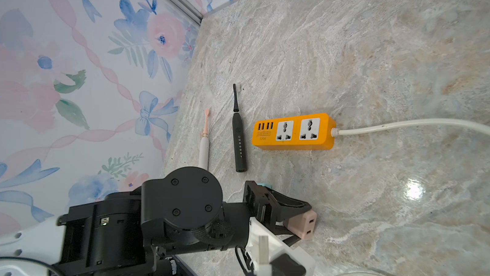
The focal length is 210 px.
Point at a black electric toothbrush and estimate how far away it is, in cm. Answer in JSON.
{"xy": [239, 134], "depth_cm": 46.6}
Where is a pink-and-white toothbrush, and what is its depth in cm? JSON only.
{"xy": [204, 142], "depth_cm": 54.8}
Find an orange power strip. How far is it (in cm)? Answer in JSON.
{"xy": [293, 131], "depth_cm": 35.7}
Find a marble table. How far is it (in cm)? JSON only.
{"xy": [431, 61], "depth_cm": 27.5}
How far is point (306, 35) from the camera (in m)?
0.420
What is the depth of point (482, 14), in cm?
25.1
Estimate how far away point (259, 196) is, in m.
0.265
